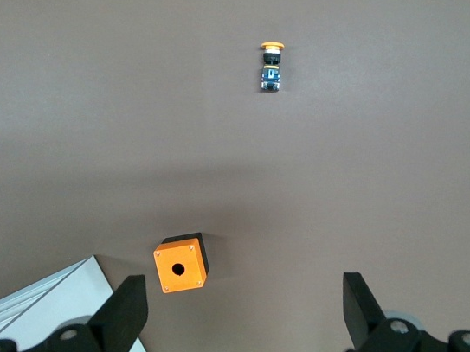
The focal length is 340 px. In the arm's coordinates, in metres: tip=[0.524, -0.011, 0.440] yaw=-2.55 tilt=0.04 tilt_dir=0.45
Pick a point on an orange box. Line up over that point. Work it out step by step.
Orange box: at (181, 258)
Going straight down, the gripper lands at: (267, 163)
Error right in the image ≈ -0.147 m
Error up in the image ≈ -0.151 m
Image right, in the arm's axes = (cos(yaw), sin(yaw)) = (cos(-2.55), sin(-2.55)) = (-0.830, -0.558)
Image up, in the arm's axes = (-sin(yaw), cos(yaw)) = (0.558, -0.830)
Move = error right × image right + error up × image up = -0.147 × (-0.830, -0.558) + (-0.151) × (0.558, -0.830) = (0.038, 0.207) m
New position = tip + move = (0.524, -0.011) + (0.038, 0.207) = (0.562, 0.196) m
Distance to move = √(0.038² + 0.207²) = 0.210 m
Lined up already (within 0.02 m)? 0.210 ≥ 0.02, so no
